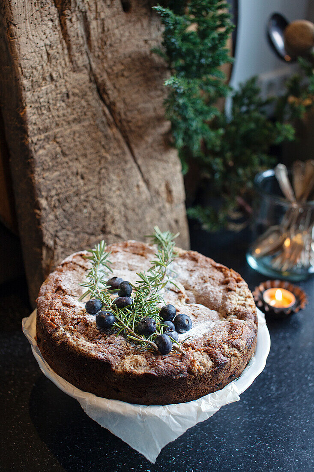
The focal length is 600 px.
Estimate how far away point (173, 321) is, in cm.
56.4
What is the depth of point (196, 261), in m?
0.648
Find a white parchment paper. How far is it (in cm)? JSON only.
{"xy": [154, 418], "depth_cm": 53.0}
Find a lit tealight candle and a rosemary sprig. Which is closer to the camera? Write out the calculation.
Lit tealight candle: at (279, 298), depth ≈ 75.4 cm
Rosemary sprig: at (141, 289), depth ≈ 57.7 cm
Comparison: 57.7 < 75.4
Answer: rosemary sprig
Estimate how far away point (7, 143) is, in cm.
68.0
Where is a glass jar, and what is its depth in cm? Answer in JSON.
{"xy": [281, 232], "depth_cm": 82.6}
